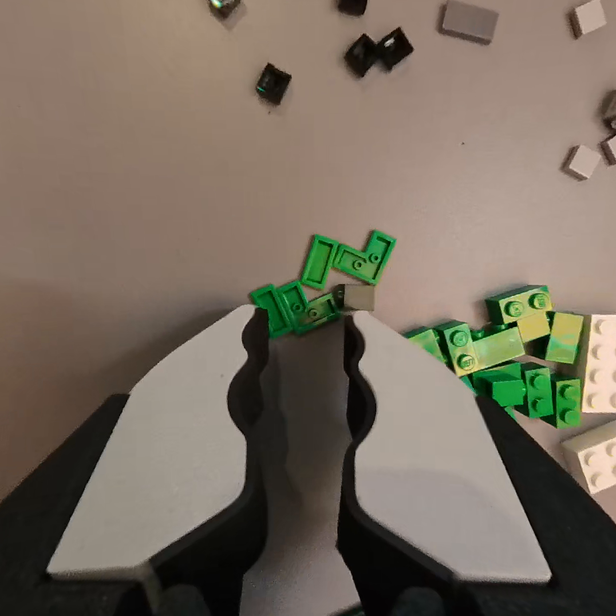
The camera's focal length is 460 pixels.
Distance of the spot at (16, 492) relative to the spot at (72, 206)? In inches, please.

around 3.9 in

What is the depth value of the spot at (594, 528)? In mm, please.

around 66 mm

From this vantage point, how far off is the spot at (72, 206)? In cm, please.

around 14.4 cm

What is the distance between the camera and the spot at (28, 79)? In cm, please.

around 14.1 cm

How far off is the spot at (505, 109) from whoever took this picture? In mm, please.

around 151 mm

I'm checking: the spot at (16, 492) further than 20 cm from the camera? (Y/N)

N

